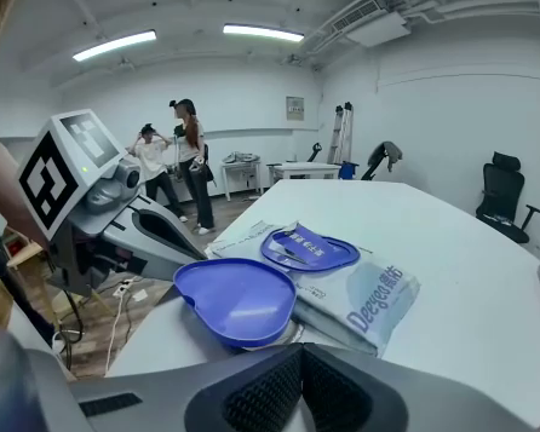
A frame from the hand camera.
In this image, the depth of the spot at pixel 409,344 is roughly 8.6 centimetres.
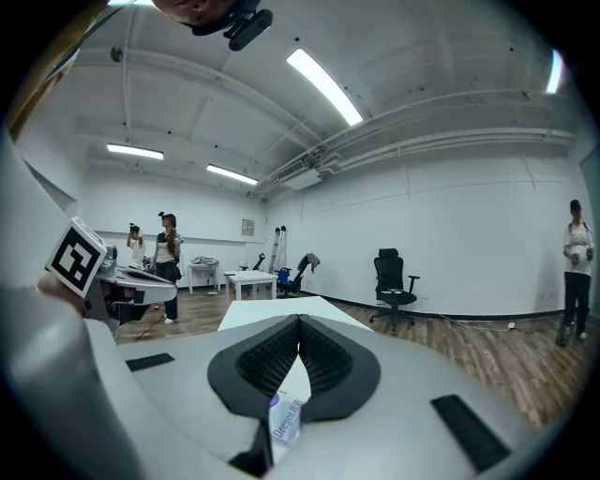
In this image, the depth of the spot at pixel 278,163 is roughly 340.0 centimetres.
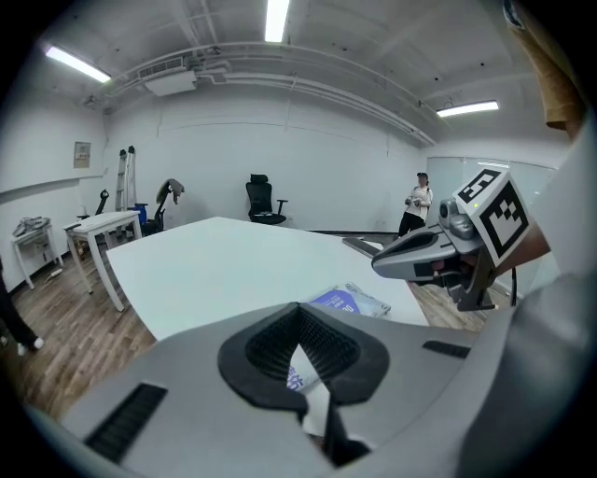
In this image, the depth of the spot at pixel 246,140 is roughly 225.0 centimetres.
